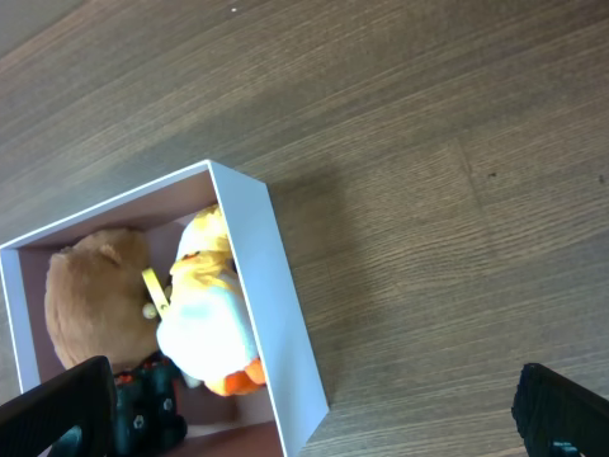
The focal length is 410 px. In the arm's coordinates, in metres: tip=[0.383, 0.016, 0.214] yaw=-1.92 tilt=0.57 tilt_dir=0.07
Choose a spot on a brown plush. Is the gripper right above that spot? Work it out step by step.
Brown plush: pixel (95, 297)
Going straight down, the gripper lands at: (398, 298)
Offset right in the image ~ -0.202 m
Offset up in the image ~ 0.001 m
Image right, in the arm's axes = (cos(yaw), sin(yaw)) = (cos(-1.92), sin(-1.92)) = (-0.342, -0.940)
Image up, in the arm's axes = (-sin(yaw), cos(yaw)) = (0.940, -0.342)
Move = offset right * image right + offset up * image up = -0.202 * (-0.342, -0.940) + 0.001 * (0.940, -0.342) = (0.070, 0.190) m
New position = tip + move = (0.383, 0.016) + (0.070, 0.190) = (0.453, 0.206) m
Distance to move = sqrt(0.070**2 + 0.190**2) = 0.202 m
Lined up (within 0.02 m)? 0.202 >= 0.02, so no
